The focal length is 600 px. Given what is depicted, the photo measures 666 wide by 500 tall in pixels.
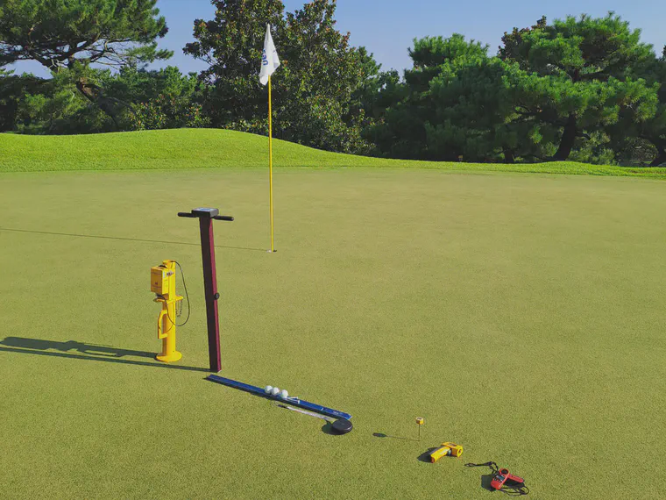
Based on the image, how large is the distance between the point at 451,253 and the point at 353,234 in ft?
5.58

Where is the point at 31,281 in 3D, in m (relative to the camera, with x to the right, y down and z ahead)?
(-3.19, 0.33, 6.33)

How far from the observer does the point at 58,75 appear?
1460 inches

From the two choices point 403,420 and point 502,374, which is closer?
point 403,420

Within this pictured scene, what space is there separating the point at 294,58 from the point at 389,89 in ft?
23.0

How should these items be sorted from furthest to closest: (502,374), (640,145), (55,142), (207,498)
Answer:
(640,145)
(55,142)
(502,374)
(207,498)

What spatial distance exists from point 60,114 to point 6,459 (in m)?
39.4

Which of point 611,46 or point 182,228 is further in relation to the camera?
point 611,46

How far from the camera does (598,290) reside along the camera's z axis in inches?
245

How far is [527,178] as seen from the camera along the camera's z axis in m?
18.4

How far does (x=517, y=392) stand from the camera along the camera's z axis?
12.8 ft

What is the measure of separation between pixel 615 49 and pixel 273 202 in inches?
1105

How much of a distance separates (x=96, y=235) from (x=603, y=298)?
22.2 feet

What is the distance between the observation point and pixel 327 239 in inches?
338

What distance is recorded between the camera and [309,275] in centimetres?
664

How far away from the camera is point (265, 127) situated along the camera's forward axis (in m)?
33.4

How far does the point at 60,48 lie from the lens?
40.2 m

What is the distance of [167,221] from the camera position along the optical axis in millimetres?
9844

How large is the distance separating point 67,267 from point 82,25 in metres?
35.5

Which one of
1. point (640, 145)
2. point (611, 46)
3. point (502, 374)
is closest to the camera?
point (502, 374)

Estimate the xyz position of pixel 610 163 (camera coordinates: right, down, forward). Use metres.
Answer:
(17.40, -5.42, 37.44)

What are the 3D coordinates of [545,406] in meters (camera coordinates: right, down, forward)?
(1.32, 0.97, 3.71)

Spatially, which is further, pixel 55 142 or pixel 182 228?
pixel 55 142
